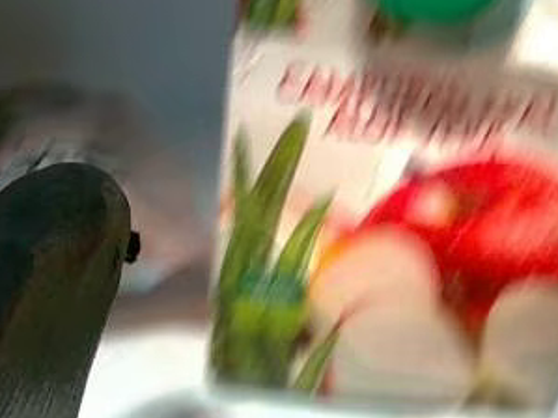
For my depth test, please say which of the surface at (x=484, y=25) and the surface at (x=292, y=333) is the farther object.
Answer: The surface at (x=292, y=333).
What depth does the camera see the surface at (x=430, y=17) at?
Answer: 4.8 in.
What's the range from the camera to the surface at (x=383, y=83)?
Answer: 5.2 in.
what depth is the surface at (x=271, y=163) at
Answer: 5.5 in.
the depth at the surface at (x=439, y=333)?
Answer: 5.7 in.
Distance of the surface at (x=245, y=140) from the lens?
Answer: 5.5 in.
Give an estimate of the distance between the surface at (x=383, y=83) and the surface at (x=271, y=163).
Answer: 1.0 in.
